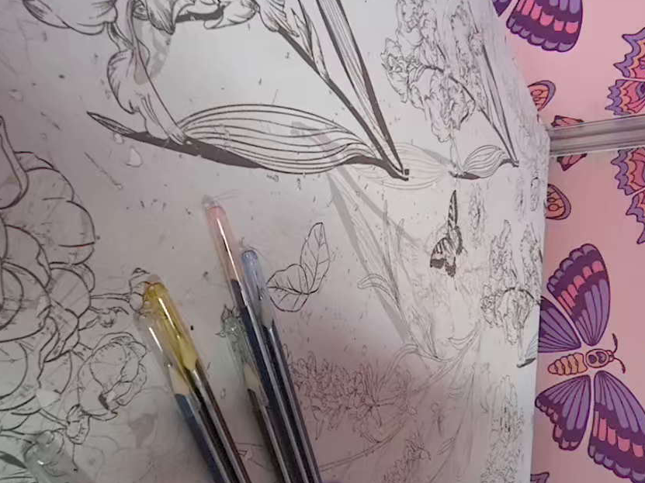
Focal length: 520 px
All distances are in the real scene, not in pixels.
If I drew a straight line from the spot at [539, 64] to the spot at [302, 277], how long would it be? Roughly 0.599 m.
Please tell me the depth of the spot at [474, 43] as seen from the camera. Roughly 0.566 m.
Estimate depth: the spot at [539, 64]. Roughly 0.745 m.
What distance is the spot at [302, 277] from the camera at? Roughly 0.307 m.
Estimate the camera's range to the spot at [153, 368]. Roughly 0.223 m.
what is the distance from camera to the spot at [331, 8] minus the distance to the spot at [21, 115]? Roughly 0.158 m.
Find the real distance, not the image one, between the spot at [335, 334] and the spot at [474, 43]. Roughly 0.380 m.
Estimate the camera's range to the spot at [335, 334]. Roughly 0.333 m.
